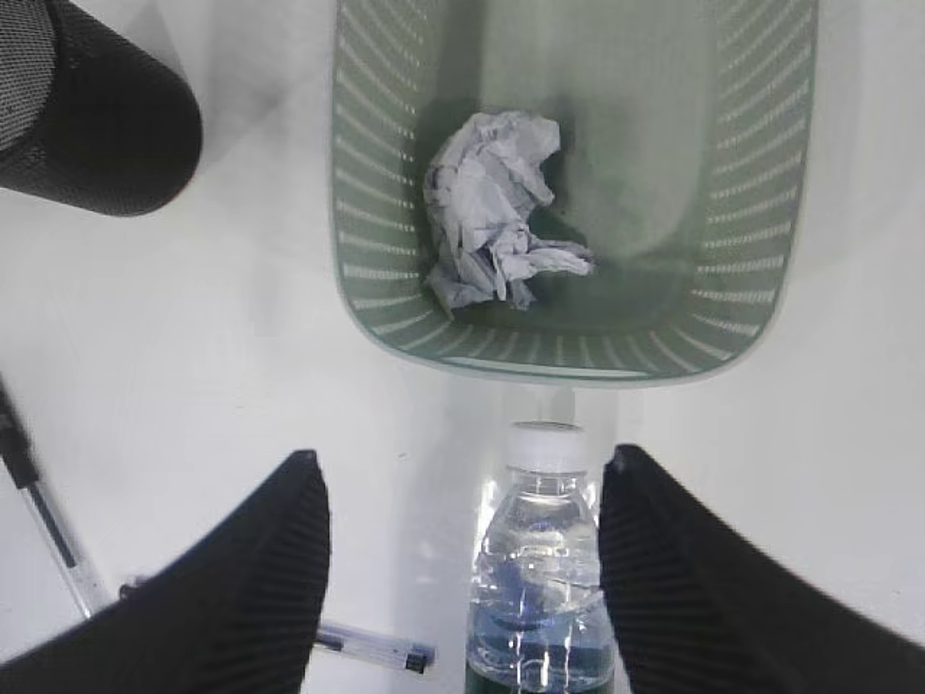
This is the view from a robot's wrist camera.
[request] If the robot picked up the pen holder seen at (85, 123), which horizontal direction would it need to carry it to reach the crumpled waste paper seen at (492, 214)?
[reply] Right
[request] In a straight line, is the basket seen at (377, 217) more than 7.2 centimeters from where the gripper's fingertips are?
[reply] Yes
